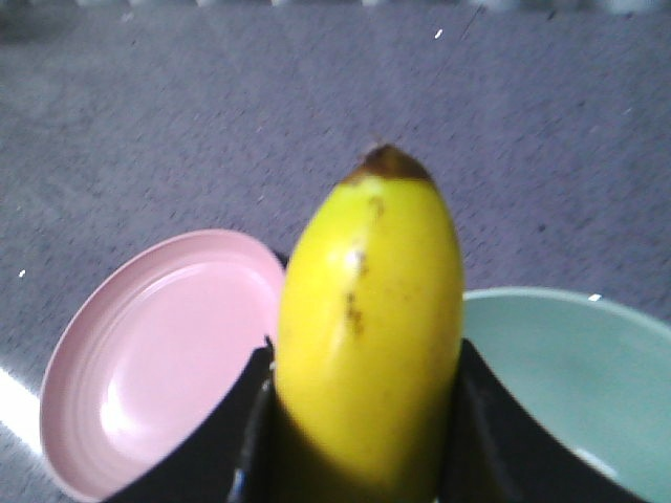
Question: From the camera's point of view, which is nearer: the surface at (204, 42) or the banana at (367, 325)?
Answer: The banana at (367, 325), by the look of it.

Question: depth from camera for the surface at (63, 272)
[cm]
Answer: About 49.7 cm from the camera.

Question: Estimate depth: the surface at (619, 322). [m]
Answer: It's about 0.206 m away.

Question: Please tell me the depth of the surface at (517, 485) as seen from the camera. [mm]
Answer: Maybe 68 mm.

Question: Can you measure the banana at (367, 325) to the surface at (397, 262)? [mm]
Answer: Around 13 mm, point to point.

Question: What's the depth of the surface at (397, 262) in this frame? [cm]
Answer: That's 9.2 cm.

